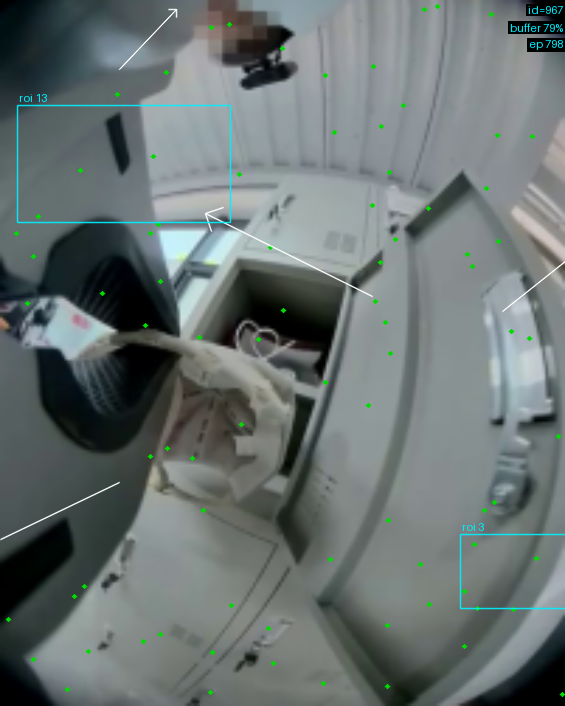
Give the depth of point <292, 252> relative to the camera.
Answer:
approx. 362 millimeters
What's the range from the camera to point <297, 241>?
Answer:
approx. 373 millimeters
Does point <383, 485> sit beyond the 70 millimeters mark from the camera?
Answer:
yes
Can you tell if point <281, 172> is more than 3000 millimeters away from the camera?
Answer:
no
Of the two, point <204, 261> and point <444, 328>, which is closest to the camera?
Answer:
point <444, 328>
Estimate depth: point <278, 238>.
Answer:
approx. 383 millimeters
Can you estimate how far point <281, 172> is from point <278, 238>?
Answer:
approx. 1393 millimeters
